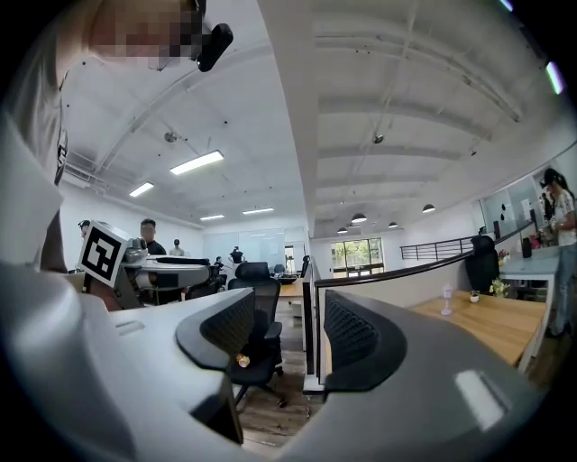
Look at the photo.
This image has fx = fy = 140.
**Measure how much further back the surface at (291, 267) is relative to the surface at (288, 343).
[A] 1.51 m [B] 0.87 m [C] 2.61 m [D] 4.53 m**
[D]

**what is the distance from camera to the surface at (181, 202) minus the distance to the surface at (381, 288)
[A] 2.54 m [B] 4.64 m**
[B]

**Can you tell me which is farther away, the surface at (369, 226) or the surface at (165, 178)?
[A] the surface at (369, 226) [B] the surface at (165, 178)**
[A]

**In this picture, how far from the camera is the surface at (189, 189)?
[A] 2.18 m [B] 4.56 m**
[B]

